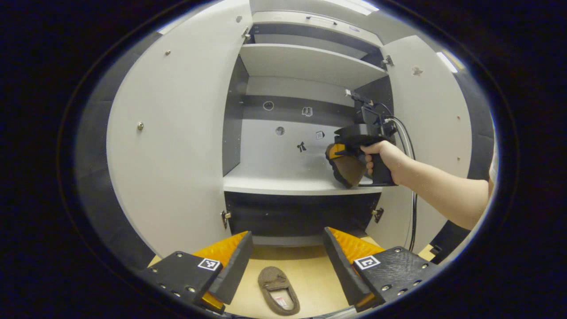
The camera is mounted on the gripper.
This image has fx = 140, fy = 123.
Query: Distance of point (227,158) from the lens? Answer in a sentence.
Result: Along the camera's viewing axis, point (227,158) is 38.5 cm out.
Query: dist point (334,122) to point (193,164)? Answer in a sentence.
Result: The real-world distance between point (334,122) and point (193,164) is approximately 52.6 cm.
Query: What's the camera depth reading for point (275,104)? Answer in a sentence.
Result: Looking through the camera, point (275,104) is about 50.1 cm away.
